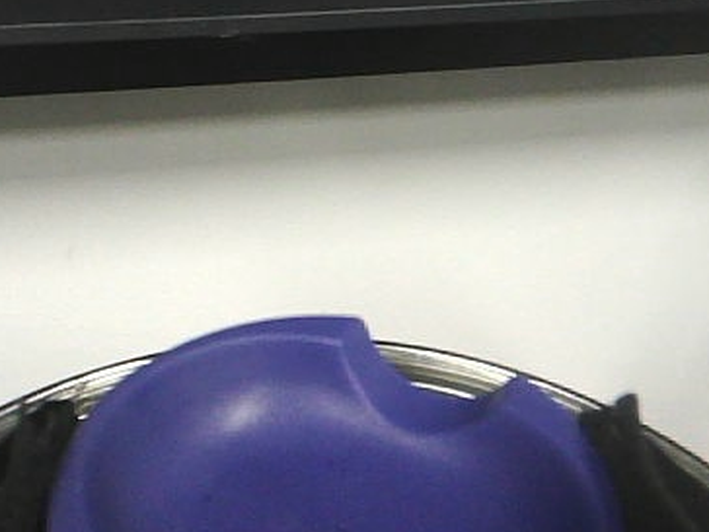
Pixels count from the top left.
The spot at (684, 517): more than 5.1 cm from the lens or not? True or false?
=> True.
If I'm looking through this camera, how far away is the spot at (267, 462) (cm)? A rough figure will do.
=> 11 cm.
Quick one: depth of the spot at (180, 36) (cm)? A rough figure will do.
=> 30 cm.
